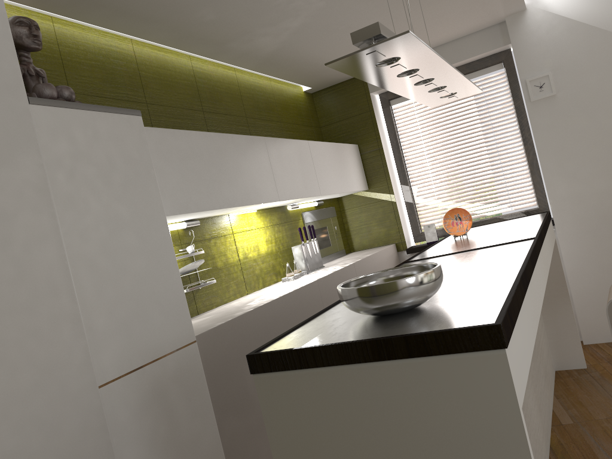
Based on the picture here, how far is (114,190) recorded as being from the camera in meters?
2.05

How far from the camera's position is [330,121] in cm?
506

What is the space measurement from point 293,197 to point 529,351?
236 cm

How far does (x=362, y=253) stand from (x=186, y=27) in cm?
245

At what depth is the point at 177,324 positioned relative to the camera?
7.22 feet

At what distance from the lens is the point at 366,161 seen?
4.95 meters

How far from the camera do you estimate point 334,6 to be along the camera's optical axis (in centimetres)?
316

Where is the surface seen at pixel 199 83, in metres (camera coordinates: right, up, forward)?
(-0.71, 0.96, 3.51)

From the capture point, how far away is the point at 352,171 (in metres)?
4.68

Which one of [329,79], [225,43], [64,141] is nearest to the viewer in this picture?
[64,141]

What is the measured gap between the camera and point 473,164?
472 cm

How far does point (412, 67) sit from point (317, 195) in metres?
1.77

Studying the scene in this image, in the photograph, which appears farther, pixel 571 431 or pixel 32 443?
pixel 571 431

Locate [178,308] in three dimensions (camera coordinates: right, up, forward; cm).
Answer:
(-54, -33, 222)

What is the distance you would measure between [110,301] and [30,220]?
40cm

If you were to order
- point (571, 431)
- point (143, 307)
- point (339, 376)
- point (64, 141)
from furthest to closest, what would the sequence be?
1. point (571, 431)
2. point (143, 307)
3. point (64, 141)
4. point (339, 376)

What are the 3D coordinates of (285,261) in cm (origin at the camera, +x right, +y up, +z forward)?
(-16, -24, 400)

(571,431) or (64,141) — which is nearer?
(64,141)

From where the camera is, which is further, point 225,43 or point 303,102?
point 303,102

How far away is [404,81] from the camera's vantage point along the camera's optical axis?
250 cm

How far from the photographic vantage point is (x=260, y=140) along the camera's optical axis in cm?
338

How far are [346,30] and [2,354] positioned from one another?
293 centimetres

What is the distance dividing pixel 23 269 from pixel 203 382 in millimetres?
922
